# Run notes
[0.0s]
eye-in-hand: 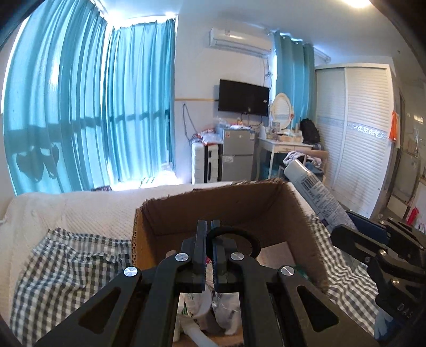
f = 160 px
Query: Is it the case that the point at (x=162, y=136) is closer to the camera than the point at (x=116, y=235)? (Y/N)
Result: N
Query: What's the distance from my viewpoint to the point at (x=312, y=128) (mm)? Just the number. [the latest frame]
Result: 2006
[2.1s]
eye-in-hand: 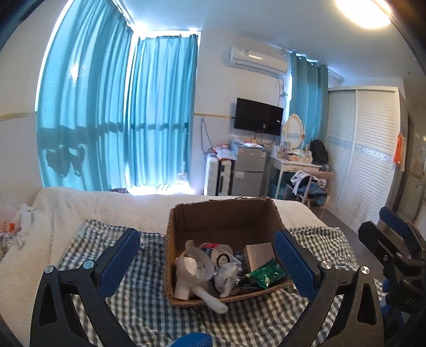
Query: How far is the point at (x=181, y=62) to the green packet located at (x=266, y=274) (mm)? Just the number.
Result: 2363
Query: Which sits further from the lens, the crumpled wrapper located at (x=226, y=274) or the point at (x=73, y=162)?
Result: point at (x=73, y=162)
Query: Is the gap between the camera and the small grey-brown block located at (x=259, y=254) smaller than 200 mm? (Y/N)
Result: N
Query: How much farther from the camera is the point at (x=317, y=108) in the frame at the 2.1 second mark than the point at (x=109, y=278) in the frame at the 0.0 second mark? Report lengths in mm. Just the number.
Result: 1731
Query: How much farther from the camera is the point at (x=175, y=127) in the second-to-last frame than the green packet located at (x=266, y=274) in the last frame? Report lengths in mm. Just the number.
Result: 1599
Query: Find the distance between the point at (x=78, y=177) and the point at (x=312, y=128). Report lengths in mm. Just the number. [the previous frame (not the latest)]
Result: 2936
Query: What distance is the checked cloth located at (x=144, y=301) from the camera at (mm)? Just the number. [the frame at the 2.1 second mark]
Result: 284
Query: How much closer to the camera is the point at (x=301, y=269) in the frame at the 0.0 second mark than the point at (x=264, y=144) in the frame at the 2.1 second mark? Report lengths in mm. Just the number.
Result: 1949
